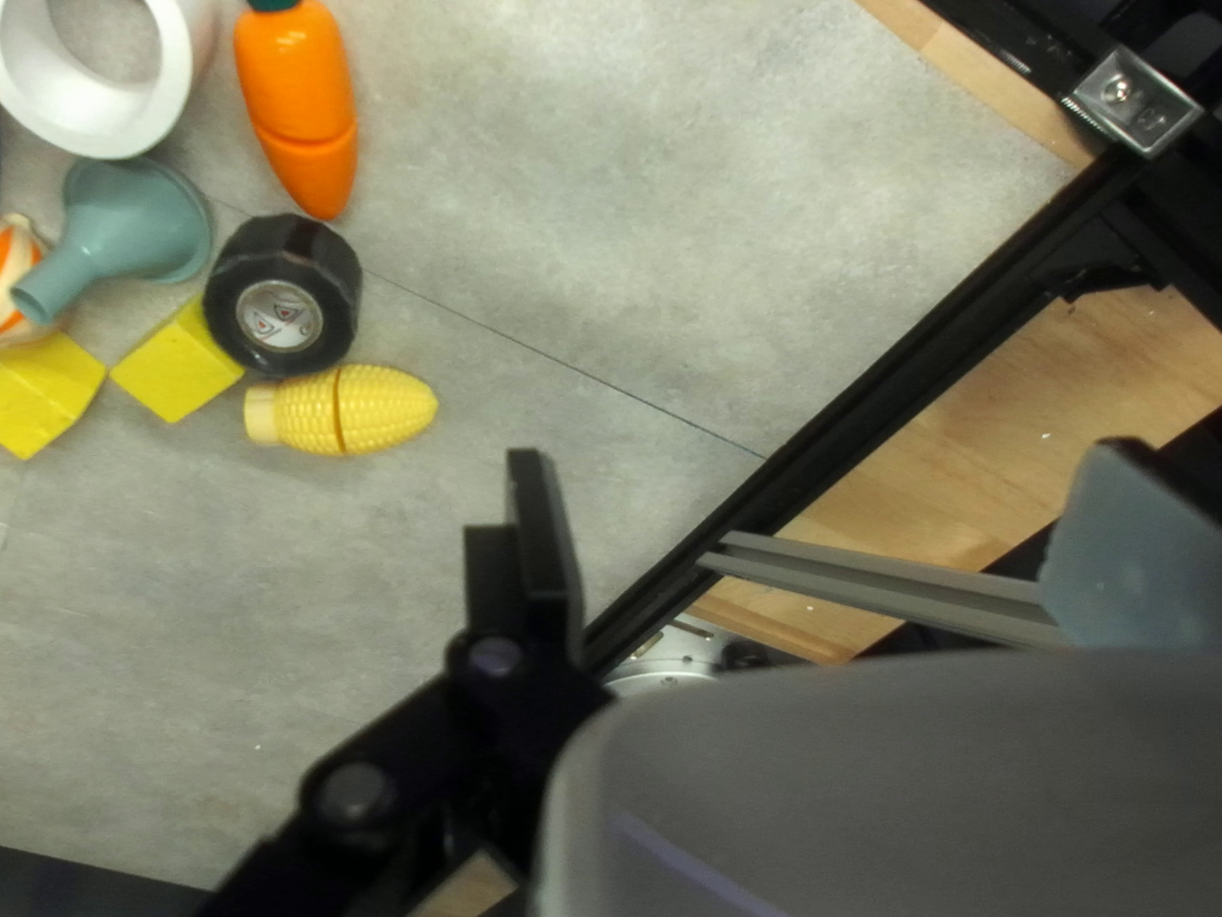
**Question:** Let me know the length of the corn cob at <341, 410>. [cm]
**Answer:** 7.9 centimeters

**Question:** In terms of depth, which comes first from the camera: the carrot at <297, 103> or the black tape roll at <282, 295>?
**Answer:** The carrot

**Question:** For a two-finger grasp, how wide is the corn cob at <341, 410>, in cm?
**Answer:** 3.5 centimeters

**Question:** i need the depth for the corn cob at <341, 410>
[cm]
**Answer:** 36.2 centimeters

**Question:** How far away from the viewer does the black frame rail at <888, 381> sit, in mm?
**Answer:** 368 millimeters

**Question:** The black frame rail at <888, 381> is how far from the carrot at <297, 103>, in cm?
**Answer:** 25.0 centimeters

